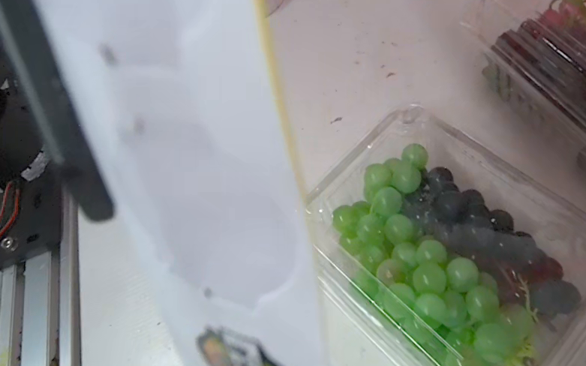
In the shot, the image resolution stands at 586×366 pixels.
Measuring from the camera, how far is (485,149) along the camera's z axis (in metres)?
0.38

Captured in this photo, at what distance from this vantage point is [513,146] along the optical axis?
14.77 inches

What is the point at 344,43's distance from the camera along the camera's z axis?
1.563 feet

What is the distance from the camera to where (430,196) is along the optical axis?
330 mm

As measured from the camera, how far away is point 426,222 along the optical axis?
0.32m

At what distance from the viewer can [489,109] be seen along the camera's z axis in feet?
1.30

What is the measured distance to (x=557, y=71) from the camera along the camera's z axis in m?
0.34

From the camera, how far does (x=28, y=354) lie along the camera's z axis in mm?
397
